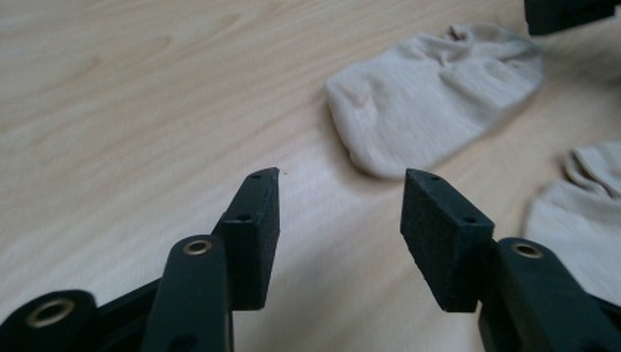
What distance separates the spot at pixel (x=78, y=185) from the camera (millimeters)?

Looks like 141 mm.

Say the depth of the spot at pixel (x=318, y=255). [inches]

Approximately 5.3 in.

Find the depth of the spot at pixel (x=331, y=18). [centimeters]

The camera is 23.2 cm from the spot at pixel (x=331, y=18).

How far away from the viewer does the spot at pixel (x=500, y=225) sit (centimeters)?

About 15.1 cm from the camera.

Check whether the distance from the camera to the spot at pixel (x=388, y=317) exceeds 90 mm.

yep

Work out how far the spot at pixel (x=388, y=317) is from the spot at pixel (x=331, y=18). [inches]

roughly 8.0 in

